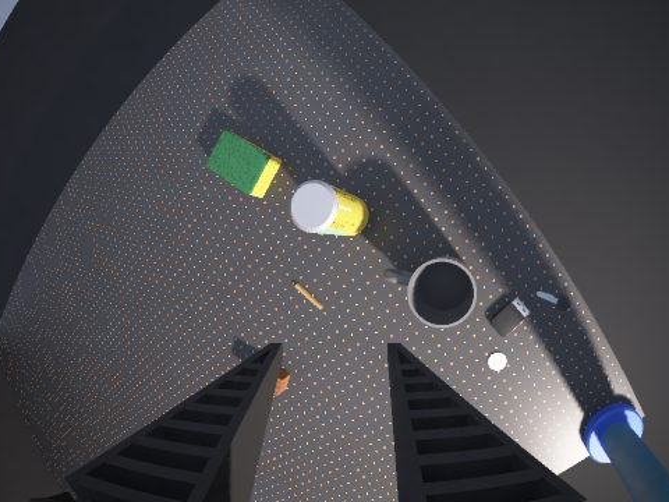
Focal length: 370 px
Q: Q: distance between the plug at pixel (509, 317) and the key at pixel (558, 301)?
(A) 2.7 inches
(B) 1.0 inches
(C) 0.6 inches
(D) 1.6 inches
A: A
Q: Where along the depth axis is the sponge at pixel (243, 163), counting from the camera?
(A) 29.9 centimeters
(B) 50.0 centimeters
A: B
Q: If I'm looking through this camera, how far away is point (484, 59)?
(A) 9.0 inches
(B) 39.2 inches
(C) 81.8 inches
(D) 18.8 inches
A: B
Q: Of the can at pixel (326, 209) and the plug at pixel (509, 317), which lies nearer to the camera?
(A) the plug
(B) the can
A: B
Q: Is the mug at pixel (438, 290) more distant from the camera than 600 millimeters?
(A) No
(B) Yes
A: A
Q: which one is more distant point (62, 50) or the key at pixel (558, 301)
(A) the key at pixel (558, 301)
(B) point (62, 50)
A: B
